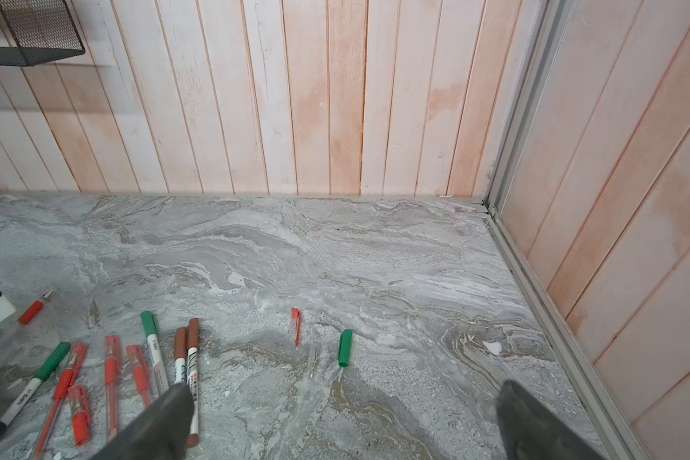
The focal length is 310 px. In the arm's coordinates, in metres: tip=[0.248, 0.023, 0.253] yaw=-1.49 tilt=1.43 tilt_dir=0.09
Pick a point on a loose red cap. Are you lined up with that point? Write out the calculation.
Loose red cap: pixel (296, 322)
Where the gripper would land if it went straight down: below the image
Gap right in the image ~ -0.064 m
Gap up in the image ~ 0.217 m
Image right, in the arm's axes = (cos(yaw), sin(yaw)) = (cos(-1.49), sin(-1.49)) = (0.081, -0.997)
Image up, in the arm's axes = (-sin(yaw), cos(yaw)) = (0.997, 0.081)
Move = gap right * image right + gap up * image up = -0.064 * (0.081, -0.997) + 0.217 * (0.997, 0.081) = (0.211, 0.081) m
New position = tip + move = (0.248, 0.023) + (0.211, 0.081) = (0.459, 0.104) m
Length of the move = sqrt(0.211**2 + 0.081**2) = 0.226 m
Lined up (within 0.02 m)? 0.226 >= 0.02, so no
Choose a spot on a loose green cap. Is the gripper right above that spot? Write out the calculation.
Loose green cap: pixel (345, 348)
Where the gripper would land if it went straight down: below the image
Gap right in the image ~ 0.000 m
Gap up in the image ~ 0.176 m
Image right, in the arm's axes = (cos(yaw), sin(yaw)) = (cos(-1.49), sin(-1.49)) = (0.081, -0.997)
Image up, in the arm's axes = (-sin(yaw), cos(yaw)) = (0.997, 0.081)
Move = gap right * image right + gap up * image up = 0.000 * (0.081, -0.997) + 0.176 * (0.997, 0.081) = (0.175, 0.014) m
New position = tip + move = (0.248, 0.023) + (0.175, 0.014) = (0.423, 0.037) m
Length of the move = sqrt(0.175**2 + 0.014**2) = 0.176 m
Lined up (within 0.02 m)? 0.176 >= 0.02, so no
